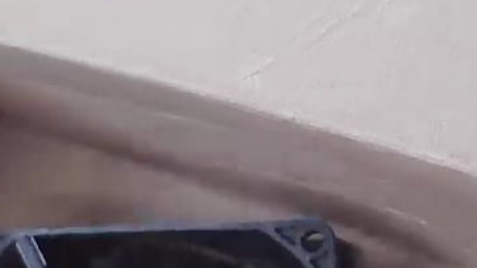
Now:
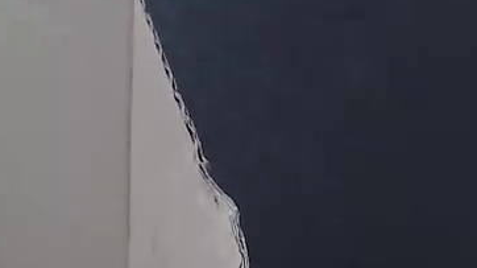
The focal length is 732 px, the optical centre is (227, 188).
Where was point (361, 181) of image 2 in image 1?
out of view
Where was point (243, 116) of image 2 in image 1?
out of view
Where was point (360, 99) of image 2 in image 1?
out of view
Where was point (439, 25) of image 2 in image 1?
out of view
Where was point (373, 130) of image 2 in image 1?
out of view
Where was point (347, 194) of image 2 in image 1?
out of view
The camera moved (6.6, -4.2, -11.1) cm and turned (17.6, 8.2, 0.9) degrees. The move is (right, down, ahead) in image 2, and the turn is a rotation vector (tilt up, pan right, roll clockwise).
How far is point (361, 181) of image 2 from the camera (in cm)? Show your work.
Match in image 1: out of view, so can't triangulate
Estimated depth ≈ 33.8 cm
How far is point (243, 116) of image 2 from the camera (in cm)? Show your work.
Match in image 1: out of view, so can't triangulate
Estimated depth ≈ 37.0 cm
